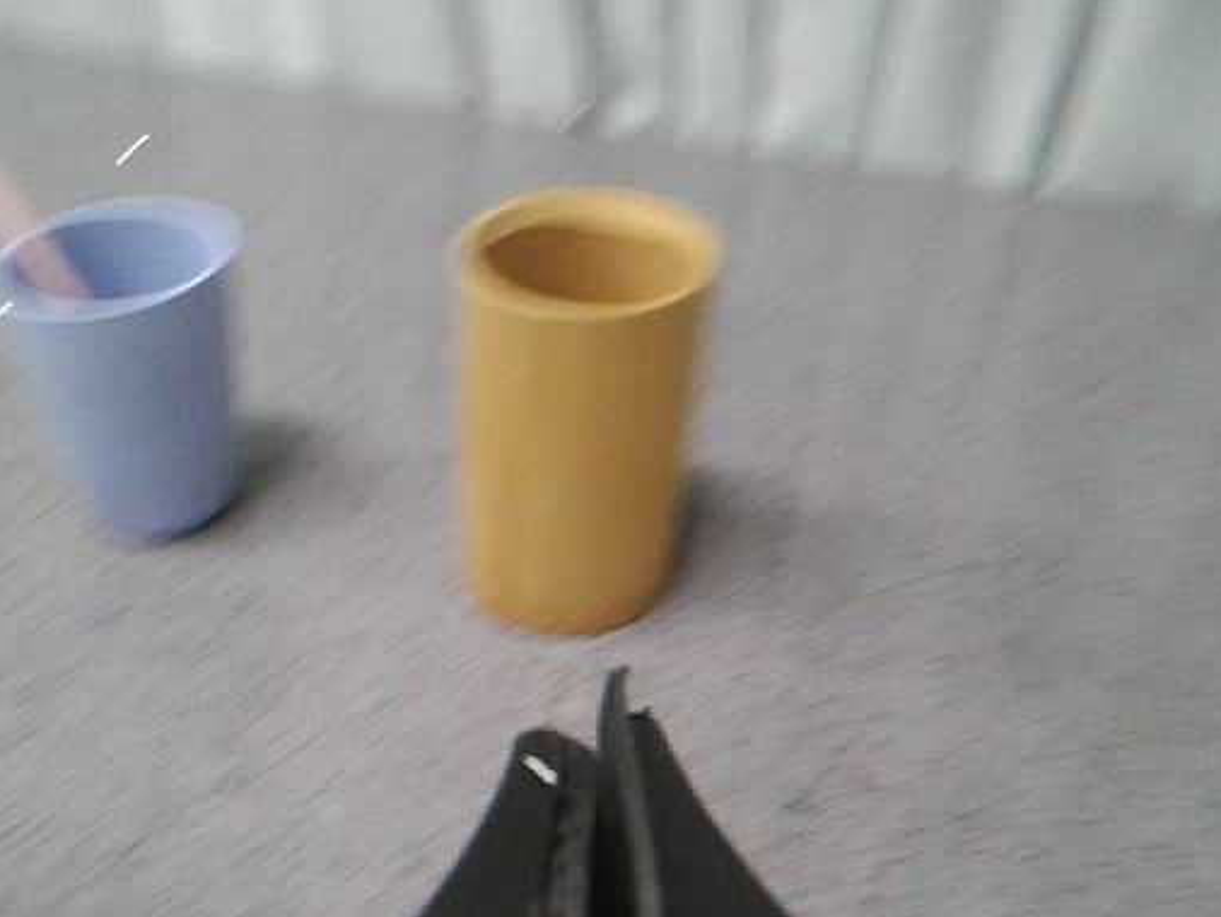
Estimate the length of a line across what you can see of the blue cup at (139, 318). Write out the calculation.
Physical span: about 12.0 cm
Edges: (84, 209), (229, 498)
Span in pixels = sqrt((229 - 84)^2 + (498 - 209)^2) = 323 px
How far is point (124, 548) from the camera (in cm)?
45.8
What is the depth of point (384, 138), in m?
0.774
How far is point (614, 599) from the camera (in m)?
0.416
